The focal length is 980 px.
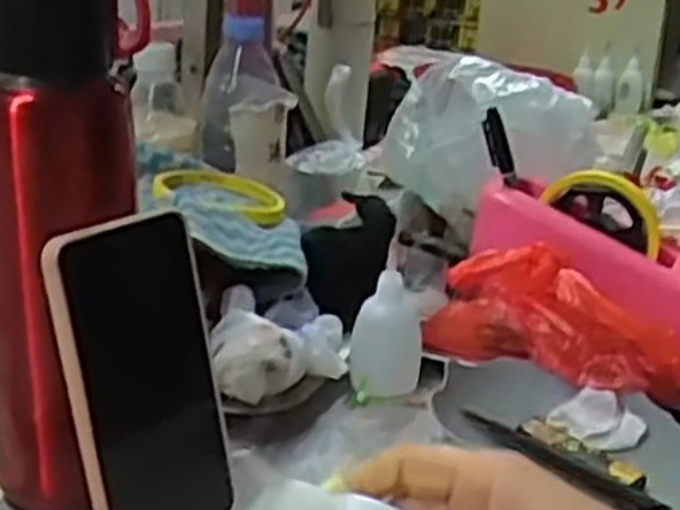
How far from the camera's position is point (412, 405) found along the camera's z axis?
0.61m

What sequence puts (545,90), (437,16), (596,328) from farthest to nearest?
(437,16)
(545,90)
(596,328)

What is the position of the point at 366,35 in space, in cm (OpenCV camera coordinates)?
(2.8, -22.4, 99.9)

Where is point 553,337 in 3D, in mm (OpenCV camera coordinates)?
(131, 50, 595)

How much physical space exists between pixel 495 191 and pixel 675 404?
197mm

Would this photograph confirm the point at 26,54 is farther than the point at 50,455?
No

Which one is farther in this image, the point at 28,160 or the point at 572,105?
the point at 572,105

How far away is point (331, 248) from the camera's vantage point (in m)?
0.66

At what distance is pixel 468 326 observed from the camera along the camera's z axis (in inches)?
24.78

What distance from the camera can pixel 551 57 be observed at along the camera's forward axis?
147.6cm

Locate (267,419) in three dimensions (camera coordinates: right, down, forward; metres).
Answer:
(-0.043, 0.097, 0.581)

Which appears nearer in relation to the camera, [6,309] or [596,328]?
[6,309]

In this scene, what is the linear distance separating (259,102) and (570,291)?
30.5 cm

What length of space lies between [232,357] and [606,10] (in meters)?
1.01

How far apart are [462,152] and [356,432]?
0.23 m

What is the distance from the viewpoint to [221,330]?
1.902 feet

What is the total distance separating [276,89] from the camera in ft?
2.60

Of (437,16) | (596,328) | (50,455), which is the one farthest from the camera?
(437,16)

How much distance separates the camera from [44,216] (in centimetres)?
45.1

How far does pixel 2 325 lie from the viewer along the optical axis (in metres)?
0.48

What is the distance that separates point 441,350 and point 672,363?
0.15 m

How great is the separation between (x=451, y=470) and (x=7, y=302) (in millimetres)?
239

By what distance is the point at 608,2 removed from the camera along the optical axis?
4.493 feet
